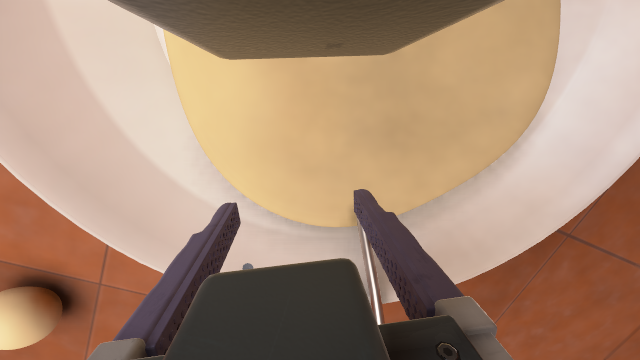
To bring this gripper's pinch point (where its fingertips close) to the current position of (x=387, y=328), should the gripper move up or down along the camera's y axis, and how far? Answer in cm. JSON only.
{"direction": "down", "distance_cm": 1.7}

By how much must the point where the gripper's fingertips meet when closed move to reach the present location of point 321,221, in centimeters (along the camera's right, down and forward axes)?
(1.8, 2.7, 9.5)

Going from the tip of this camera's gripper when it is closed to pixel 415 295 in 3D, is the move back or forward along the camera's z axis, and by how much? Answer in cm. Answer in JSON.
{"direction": "back", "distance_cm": 8.6}

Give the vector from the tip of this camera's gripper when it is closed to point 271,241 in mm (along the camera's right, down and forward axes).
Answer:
(-41, 54, 111)

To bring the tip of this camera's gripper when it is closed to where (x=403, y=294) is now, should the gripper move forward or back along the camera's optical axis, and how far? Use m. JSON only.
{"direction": "back", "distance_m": 0.076}

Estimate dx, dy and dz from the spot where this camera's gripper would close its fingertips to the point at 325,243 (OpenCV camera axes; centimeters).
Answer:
(2.3, 6.0, 12.5)

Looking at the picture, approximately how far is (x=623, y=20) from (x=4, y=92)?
0.553m

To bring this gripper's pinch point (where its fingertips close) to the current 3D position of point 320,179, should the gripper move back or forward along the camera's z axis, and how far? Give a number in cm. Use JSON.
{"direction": "forward", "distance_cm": 6.8}

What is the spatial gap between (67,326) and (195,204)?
34.8 cm

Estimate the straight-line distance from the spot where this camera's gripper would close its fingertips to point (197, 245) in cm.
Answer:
7.0

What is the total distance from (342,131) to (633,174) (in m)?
0.506

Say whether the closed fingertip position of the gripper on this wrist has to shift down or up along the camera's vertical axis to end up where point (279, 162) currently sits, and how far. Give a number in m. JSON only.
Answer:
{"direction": "up", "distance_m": 0.036}

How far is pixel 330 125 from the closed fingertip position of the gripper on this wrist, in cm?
8.7

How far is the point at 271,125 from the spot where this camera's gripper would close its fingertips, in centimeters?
8.5

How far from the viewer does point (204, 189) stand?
269mm

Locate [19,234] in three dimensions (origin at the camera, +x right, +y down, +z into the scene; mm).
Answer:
(-402, 73, 314)

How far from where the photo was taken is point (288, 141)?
21.6 centimetres

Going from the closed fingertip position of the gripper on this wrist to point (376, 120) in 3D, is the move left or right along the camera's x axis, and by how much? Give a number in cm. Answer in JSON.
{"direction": "right", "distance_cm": 6.8}

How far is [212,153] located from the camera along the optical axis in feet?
0.741

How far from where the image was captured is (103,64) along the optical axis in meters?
0.224
